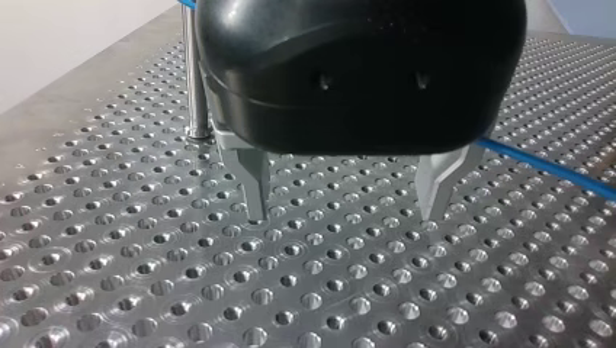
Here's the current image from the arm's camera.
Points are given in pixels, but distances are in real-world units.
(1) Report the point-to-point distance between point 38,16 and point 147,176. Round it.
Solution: 44 inches.
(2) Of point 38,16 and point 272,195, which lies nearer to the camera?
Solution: Point 272,195.
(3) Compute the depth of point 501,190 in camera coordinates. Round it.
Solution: 11 inches.
